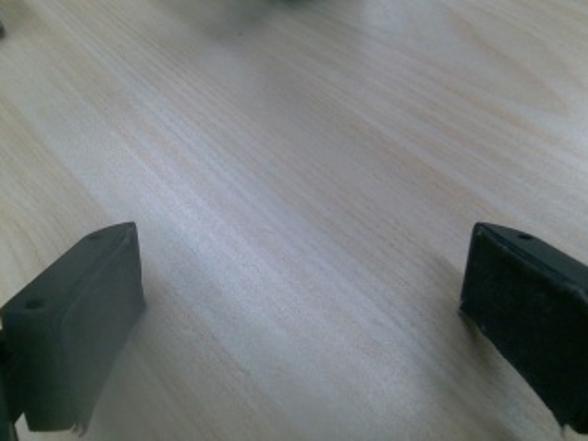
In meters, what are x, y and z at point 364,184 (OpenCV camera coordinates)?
(0.021, -0.011, 0.121)

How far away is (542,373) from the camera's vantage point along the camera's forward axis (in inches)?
2.83

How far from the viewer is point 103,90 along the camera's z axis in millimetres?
134

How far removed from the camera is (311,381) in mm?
94

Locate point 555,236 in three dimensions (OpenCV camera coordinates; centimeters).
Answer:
(7.3, 0.4, 11.7)

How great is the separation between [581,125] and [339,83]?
0.263ft

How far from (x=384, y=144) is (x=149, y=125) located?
0.076 meters

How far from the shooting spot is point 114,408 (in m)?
0.088

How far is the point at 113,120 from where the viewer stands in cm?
12.8

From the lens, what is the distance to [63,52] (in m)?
0.143

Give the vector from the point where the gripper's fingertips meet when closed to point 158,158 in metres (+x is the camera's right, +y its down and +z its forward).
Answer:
(-0.043, -0.026, 0.009)

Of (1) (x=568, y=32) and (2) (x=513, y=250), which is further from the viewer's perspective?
(1) (x=568, y=32)

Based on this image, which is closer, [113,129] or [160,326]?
[160,326]

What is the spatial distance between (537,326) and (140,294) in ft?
0.279

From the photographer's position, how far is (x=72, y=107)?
13.0cm

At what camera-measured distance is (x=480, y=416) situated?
0.304ft

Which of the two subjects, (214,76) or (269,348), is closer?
(269,348)

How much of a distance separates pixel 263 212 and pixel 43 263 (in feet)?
0.202

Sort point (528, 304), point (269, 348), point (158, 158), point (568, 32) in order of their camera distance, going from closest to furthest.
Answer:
point (528, 304) → point (269, 348) → point (158, 158) → point (568, 32)

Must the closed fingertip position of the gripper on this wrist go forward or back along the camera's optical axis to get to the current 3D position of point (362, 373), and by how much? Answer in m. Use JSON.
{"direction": "back", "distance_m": 0.017}

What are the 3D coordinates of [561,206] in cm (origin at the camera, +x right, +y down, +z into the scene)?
(7.8, -0.4, 12.1)

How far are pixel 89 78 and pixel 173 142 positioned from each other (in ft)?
0.148

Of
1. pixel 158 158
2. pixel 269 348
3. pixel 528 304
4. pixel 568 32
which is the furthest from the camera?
pixel 568 32

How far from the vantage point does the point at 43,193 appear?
11.3cm

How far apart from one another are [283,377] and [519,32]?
0.508ft

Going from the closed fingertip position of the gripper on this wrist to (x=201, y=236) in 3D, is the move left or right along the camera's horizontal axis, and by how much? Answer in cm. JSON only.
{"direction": "left", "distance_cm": 2.7}

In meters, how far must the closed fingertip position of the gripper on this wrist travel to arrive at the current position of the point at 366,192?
0.026
